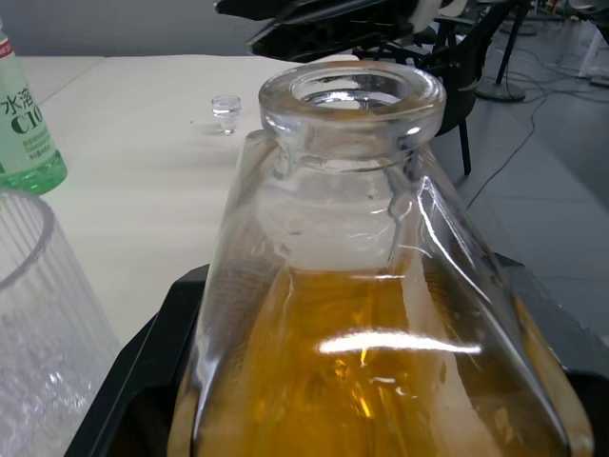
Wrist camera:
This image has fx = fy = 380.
From the viewpoint, pixel (209, 151) is farther than pixel (68, 325) by approximately 228 millimeters.
The distance from pixel (61, 437) to pixel (22, 195) is 80 millimeters.
From pixel (209, 151) to pixel (53, 418) it is 257 millimeters.
The distance from the camera to pixel (53, 418) is 116 millimeters.
Of pixel (61, 437) and pixel (15, 81), the one sitting further away is pixel (15, 81).
